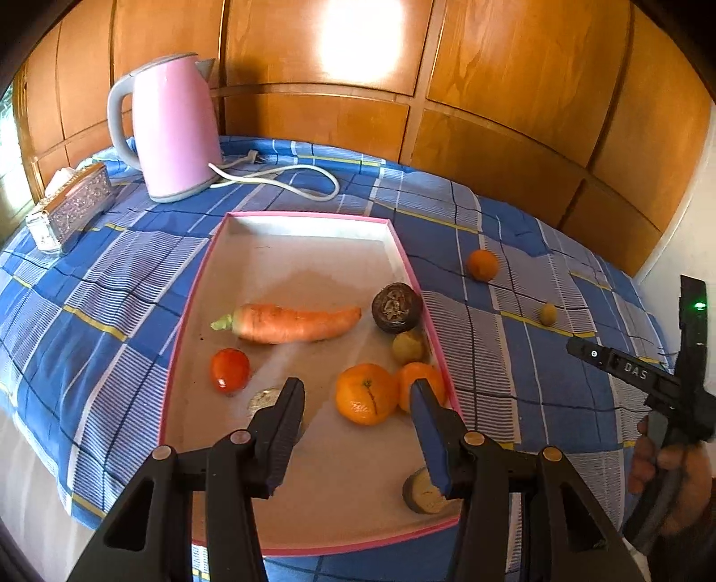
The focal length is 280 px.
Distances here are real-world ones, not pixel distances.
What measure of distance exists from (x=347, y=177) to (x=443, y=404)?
39.0 cm

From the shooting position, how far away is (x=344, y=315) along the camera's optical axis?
0.720ft

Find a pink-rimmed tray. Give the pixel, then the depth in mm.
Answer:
(308, 228), 299 mm

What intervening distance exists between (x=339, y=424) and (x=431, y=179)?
0.449 meters

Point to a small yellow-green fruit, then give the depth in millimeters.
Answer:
(407, 347), 203 millimeters

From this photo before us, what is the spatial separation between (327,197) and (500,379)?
0.321 metres

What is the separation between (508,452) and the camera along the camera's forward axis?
69 millimetres

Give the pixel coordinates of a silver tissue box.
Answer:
(78, 203)

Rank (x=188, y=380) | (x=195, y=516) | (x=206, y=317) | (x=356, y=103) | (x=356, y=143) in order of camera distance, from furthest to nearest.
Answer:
(x=356, y=143) > (x=356, y=103) > (x=206, y=317) > (x=188, y=380) > (x=195, y=516)

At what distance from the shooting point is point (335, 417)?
179 mm

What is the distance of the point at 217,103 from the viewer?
1.289ft

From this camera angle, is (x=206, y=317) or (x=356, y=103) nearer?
(x=206, y=317)

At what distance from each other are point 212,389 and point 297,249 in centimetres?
17.2

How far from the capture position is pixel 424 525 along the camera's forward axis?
0.134 m

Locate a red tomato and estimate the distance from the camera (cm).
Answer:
(228, 370), 16.5 cm

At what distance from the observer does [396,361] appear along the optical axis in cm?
21.4

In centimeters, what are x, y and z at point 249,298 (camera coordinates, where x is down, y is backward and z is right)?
(-1.2, -23.5, -9.6)

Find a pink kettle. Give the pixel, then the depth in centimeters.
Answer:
(172,130), 26.7 centimeters

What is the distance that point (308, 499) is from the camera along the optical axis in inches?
5.50

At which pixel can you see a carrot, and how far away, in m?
(291, 323), 0.199 m

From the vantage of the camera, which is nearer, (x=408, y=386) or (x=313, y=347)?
(x=408, y=386)

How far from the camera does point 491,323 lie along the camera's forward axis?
0.887ft

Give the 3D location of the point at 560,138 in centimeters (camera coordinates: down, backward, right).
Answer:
(-33.9, -34.4, 40.0)
